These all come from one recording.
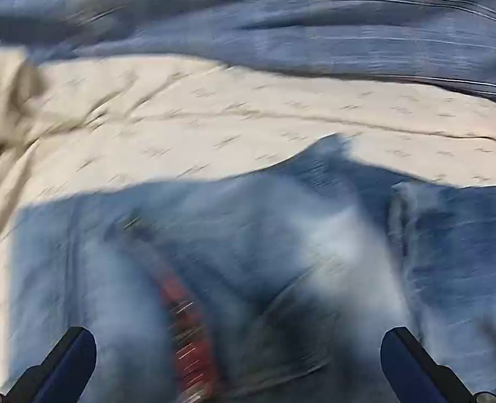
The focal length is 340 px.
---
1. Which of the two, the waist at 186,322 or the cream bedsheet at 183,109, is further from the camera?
Measured from the camera, the farther of the waist at 186,322 and the cream bedsheet at 183,109 is the cream bedsheet.
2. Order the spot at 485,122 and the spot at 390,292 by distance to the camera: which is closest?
Between the spot at 485,122 and the spot at 390,292, the lens is nearest to the spot at 390,292.
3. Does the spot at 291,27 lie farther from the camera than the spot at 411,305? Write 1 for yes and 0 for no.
1
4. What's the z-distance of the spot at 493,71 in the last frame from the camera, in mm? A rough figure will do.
From the lens, the spot at 493,71 in the last frame is about 434 millimetres away.
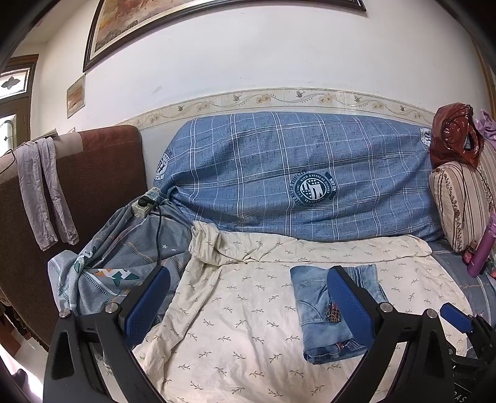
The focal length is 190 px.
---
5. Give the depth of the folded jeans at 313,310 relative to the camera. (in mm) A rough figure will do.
The distance from the camera to the folded jeans at 313,310 is 293 millimetres.
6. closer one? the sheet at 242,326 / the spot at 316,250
Between the sheet at 242,326 and the spot at 316,250, the lens is nearest to the sheet at 242,326.
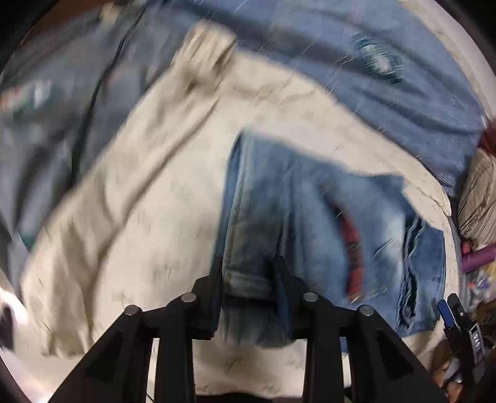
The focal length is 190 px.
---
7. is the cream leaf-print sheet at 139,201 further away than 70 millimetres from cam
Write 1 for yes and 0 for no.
1
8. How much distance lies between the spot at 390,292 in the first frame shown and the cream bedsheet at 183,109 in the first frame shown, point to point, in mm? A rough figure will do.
A straight line from the spot at 390,292 in the first frame shown to the cream bedsheet at 183,109 in the first frame shown would be 286 millimetres long.
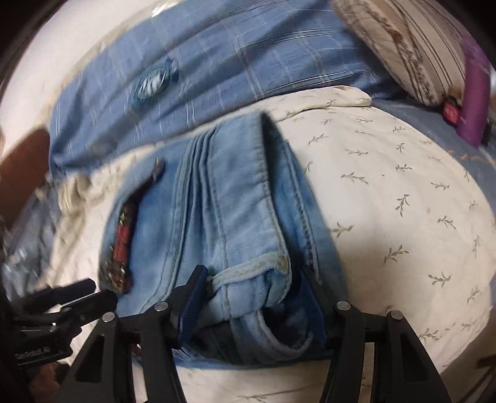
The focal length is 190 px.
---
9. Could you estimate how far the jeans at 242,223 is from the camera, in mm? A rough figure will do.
The jeans at 242,223 appear at a camera distance of 115 millimetres.
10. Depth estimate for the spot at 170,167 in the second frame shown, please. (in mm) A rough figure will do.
The image puts the spot at 170,167 in the second frame shown at a depth of 641 millimetres.
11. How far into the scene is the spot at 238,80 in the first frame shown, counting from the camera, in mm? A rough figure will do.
Relative to the camera, the spot at 238,80 in the first frame shown sits at a depth of 404 millimetres.
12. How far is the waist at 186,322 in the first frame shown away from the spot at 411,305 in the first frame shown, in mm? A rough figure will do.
The distance from the waist at 186,322 in the first frame shown to the spot at 411,305 in the first frame shown is 155 millimetres.
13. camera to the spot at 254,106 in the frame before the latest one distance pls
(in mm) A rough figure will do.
In camera coordinates, the spot at 254,106 in the frame before the latest one has a depth of 282 millimetres.
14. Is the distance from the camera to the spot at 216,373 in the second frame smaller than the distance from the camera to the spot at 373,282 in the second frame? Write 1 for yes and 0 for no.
1
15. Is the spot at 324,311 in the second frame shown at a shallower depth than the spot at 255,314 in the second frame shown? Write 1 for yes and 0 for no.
1
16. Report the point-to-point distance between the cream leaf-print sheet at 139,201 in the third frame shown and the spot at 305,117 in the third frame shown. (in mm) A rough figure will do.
The cream leaf-print sheet at 139,201 in the third frame shown and the spot at 305,117 in the third frame shown sit about 302 millimetres from each other.
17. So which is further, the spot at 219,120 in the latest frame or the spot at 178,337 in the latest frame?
Checking the spot at 219,120 in the latest frame against the spot at 178,337 in the latest frame, the farther from the camera turns out to be the spot at 219,120 in the latest frame.
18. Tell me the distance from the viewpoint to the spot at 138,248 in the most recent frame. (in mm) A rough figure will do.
Measured from the camera, the spot at 138,248 in the most recent frame is 122 millimetres away.
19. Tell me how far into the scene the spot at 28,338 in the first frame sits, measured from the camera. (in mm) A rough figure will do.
The spot at 28,338 in the first frame has a depth from the camera of 152 millimetres.
